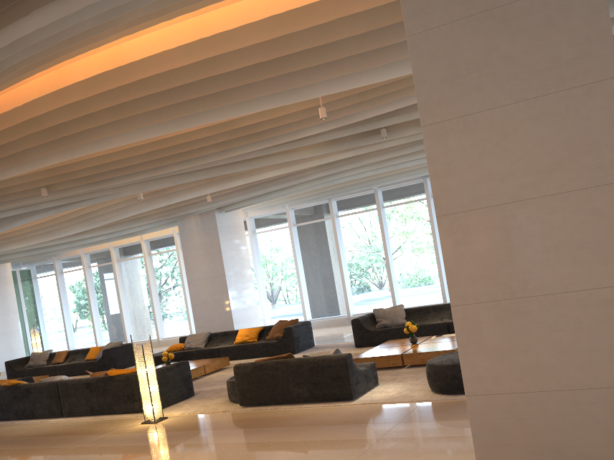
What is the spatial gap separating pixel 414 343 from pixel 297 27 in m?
5.70

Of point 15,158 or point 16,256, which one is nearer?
point 15,158

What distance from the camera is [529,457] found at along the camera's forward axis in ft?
13.4

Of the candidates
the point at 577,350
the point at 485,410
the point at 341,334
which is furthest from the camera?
the point at 341,334

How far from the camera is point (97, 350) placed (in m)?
16.1

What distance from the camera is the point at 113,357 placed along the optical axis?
15267 mm

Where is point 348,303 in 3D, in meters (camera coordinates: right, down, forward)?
(1.16, 2.03, 17.45)

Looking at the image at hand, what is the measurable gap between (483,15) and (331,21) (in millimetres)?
2218

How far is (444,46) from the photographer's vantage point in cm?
431

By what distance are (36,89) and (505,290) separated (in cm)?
532

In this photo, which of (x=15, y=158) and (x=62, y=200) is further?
(x=62, y=200)

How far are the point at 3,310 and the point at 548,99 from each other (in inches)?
835

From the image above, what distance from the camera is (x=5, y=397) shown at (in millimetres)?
10408

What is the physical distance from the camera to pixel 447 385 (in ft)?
22.8

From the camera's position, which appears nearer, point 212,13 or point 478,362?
point 478,362

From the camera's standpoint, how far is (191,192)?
12922 millimetres

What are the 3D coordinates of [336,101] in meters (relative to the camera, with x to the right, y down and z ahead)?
(0.39, -1.67, 8.38)

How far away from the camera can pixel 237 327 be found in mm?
16414

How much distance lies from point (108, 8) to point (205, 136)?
4.74 meters

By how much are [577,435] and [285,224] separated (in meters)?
14.9

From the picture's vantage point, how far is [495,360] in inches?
165

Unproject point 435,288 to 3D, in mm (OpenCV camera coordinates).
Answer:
(3356, 1532, 16515)

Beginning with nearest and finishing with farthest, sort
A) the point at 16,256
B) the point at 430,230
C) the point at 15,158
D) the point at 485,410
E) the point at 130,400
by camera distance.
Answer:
the point at 485,410 → the point at 15,158 → the point at 130,400 → the point at 430,230 → the point at 16,256
